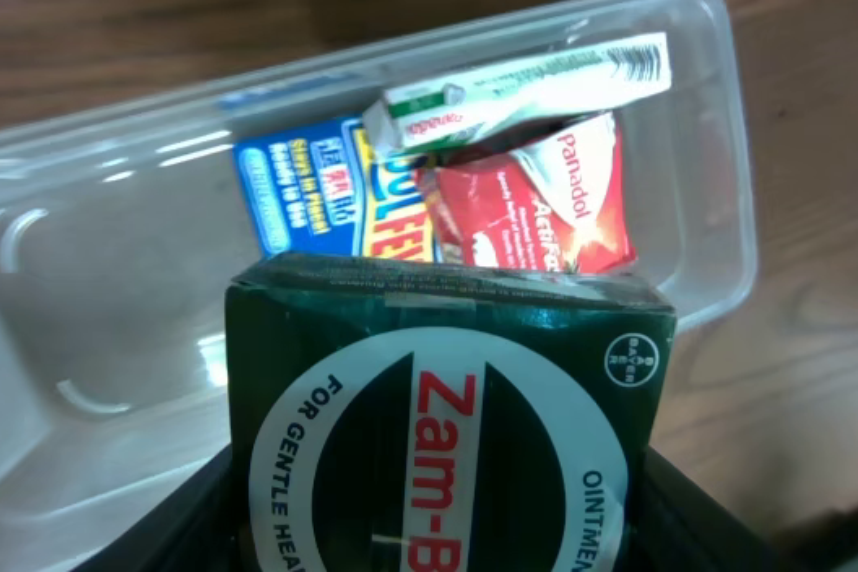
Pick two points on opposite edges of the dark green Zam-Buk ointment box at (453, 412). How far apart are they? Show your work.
Physical size ~ 5.7 cm
Endpoints: (231, 412), (654, 412)
Size in pixels = 654 - 231 = 423 px
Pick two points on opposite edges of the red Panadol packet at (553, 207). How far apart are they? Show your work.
Physical size ~ 8.3 cm
Endpoints: (442, 244), (621, 186)
Size in pixels = sqrt((621 - 442)**2 + (244 - 186)**2) = 188 px
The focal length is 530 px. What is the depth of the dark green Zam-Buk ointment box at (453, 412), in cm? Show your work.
Depth = focal length * physical size / size in pixels = 530 * 5.7 / 423 = 7.1 cm
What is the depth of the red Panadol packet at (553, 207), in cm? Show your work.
Depth = focal length * physical size / size in pixels = 530 * 8.3 / 188 = 23.4 cm
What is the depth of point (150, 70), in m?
0.234
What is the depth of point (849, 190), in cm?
35.3
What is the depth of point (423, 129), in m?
0.188
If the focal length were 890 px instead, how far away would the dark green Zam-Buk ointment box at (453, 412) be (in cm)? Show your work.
Depth = focal length * physical size / size in pixels = 890 * 5.7 / 423 = 12.0 cm
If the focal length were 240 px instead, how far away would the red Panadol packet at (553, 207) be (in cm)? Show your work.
Depth = focal length * physical size / size in pixels = 240 * 8.3 / 188 = 10.6 cm
